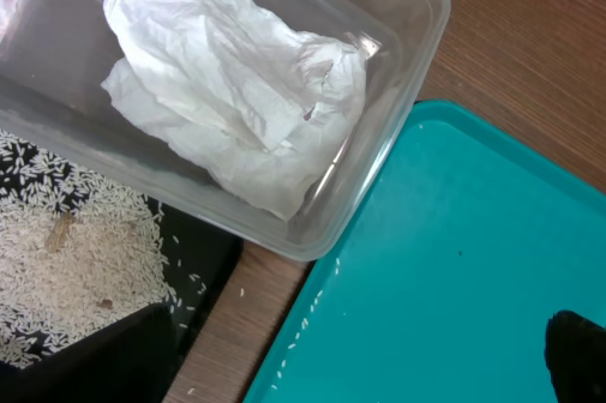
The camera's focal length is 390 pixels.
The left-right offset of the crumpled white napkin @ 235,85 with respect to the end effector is 8.1 cm to the left.
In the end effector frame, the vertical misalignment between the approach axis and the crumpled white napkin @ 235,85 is 2.2 cm up.
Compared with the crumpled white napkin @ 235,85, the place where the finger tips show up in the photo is lower.
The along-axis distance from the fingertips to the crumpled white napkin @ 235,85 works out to 18.2 cm.
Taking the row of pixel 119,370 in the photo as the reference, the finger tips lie above it.
